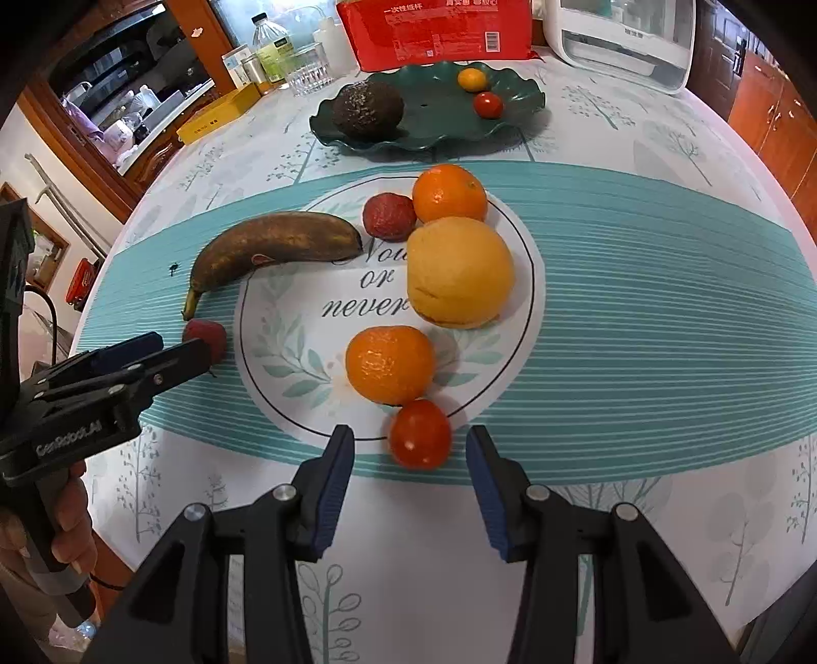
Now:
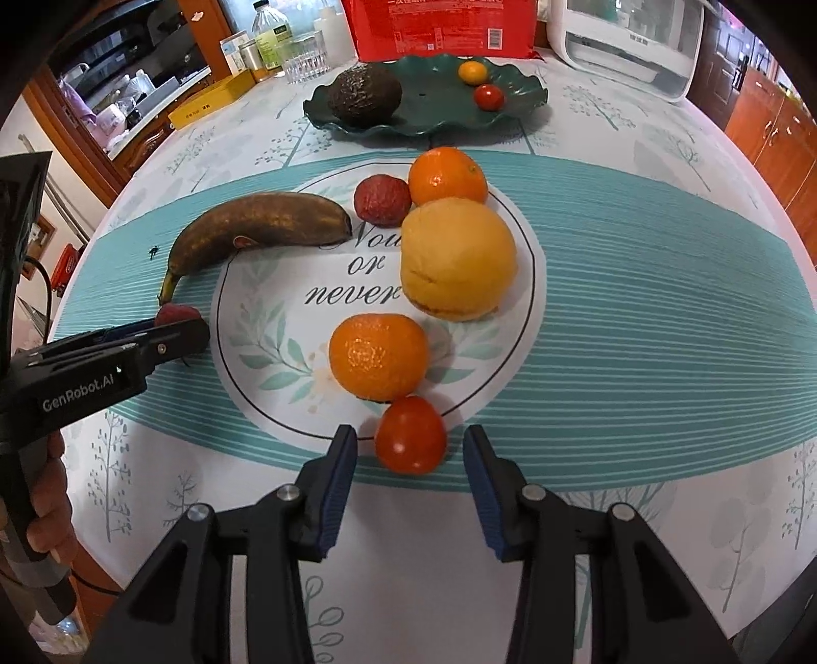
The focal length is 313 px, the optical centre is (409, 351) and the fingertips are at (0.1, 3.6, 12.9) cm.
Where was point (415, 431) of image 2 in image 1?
[424, 431]
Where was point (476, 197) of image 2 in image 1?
[475, 214]
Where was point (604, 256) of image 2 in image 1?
[603, 260]
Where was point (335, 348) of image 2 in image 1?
[350, 359]
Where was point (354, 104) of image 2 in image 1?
[357, 121]
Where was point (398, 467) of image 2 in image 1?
[409, 463]
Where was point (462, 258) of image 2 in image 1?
[462, 276]
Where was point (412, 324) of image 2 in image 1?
[419, 335]
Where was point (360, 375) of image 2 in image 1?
[372, 382]
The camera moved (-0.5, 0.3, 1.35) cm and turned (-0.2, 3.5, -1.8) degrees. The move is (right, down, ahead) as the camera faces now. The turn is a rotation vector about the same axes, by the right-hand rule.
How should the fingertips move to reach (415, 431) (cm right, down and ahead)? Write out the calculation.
In image 1: (424, 431)
Lens distortion: small
Without the rotation = (424, 431) rotated by (0.2, -3.5, 1.8) degrees = (402, 430)
Disparity in x = 402 − 415 = -13 px
Pixels from centre = 402 − 409 = -7 px
Depth = (focal length × move right − pixels from centre × move ahead) / disparity = (313 × (-0.5) − (-7) × 1.35) / (-13) = (-156.5 − (-9.45)) / (-13) = -147.05 / (-13) = 11.3 cm
Right of the camera = (x − centre x) × depth / focal length = (415 − 409) × 11.3 / 313 = 0.2 cm
Down from the camera = (y − centre y) × depth / focal length = (431 − 351) × 11.3 / 313 = 2.9 cm
From the fingertips = (right, down, depth) − fingertips = (0.2, 2.9, 11.3) − (0.1, 3.6, 12.9) = (0.1, -0.7, -1.6) cm
Between the fingers? maybe
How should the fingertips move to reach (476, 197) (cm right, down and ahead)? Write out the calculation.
In image 1: (475, 214)
Lens distortion: too large to triangulate
Estimated depth ≈ 14.6 cm
Right of the camera ≈ 3.5 cm
Down from the camera ≈ -8.0 cm
From the fingertips = (right, down, depth) − fingertips = (3.5, -8.0, 14.6) − (0.1, 3.6, 12.9) = (3.4, -11.6, 1.7) cm
Between the fingers? no
